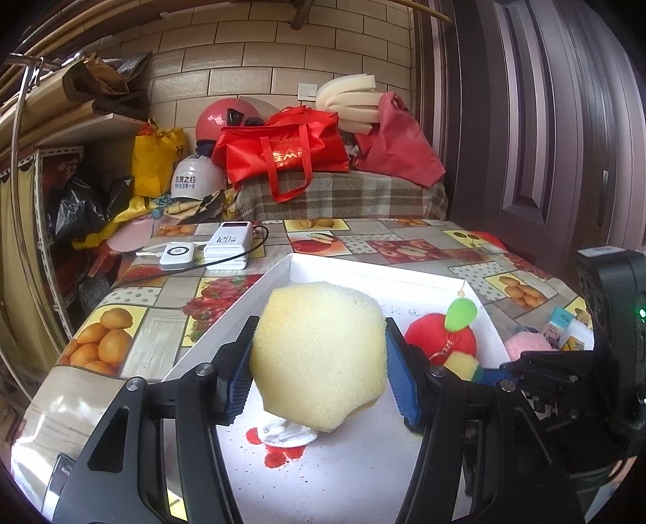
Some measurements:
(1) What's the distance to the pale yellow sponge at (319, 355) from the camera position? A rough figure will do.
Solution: 0.09 m
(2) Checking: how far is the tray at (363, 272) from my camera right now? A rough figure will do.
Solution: 0.32 m
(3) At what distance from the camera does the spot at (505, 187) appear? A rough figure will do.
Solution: 0.75 m
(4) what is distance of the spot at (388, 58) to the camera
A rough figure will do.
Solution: 0.89 m
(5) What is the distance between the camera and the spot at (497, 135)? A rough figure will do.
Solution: 0.72 m
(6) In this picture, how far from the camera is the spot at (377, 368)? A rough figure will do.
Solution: 0.10 m
